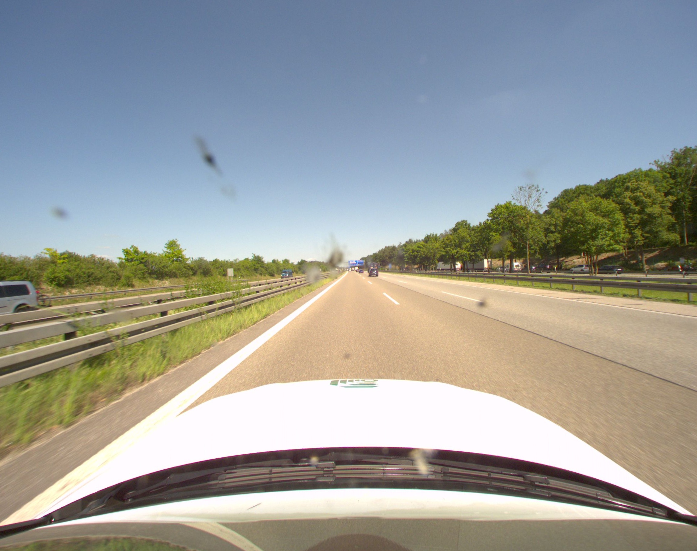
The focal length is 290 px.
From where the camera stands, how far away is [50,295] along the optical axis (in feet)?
51.3

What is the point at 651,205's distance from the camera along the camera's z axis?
151ft

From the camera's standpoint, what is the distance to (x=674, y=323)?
7348 mm

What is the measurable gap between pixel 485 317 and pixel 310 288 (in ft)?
47.1

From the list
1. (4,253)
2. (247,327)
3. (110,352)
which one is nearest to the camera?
(110,352)

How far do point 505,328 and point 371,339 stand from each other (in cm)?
339

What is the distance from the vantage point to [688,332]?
6357 mm

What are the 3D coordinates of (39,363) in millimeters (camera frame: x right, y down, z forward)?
(-3535, 987, 3424)

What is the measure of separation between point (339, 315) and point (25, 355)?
709cm

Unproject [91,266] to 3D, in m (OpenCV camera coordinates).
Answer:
(-31.49, -1.08, 36.23)

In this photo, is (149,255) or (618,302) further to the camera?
(149,255)

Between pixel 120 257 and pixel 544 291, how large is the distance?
53671 mm

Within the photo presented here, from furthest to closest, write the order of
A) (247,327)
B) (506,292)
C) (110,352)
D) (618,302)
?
1. (506,292)
2. (618,302)
3. (247,327)
4. (110,352)

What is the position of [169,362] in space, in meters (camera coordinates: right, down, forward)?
(-2.85, 1.35, 4.73)

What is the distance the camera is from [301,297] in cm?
1598

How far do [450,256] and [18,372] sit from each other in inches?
2687

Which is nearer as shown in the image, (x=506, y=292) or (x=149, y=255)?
(x=506, y=292)

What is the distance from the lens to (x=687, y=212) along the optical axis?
59174mm

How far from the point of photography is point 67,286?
1679cm

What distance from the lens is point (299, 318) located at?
9.34 meters

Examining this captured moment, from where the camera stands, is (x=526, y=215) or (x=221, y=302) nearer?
(x=221, y=302)

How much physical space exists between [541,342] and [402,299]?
27.2 ft

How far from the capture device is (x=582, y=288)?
18.8 metres
